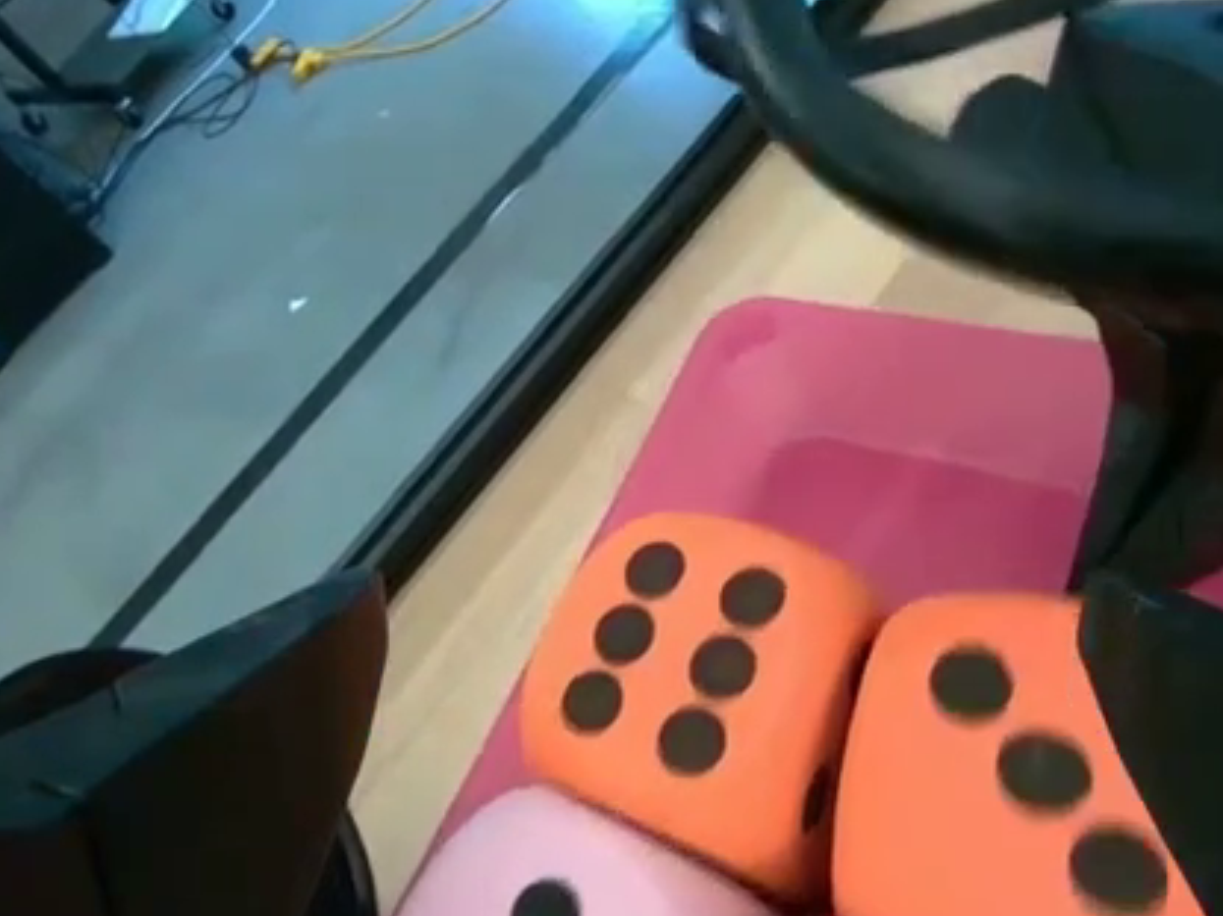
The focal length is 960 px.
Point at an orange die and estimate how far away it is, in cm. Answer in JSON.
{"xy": [688, 690], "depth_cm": 25.0}
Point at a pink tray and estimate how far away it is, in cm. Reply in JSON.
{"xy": [891, 434], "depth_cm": 36.3}
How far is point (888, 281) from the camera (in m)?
0.405
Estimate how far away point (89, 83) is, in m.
3.070
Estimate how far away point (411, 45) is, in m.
2.482
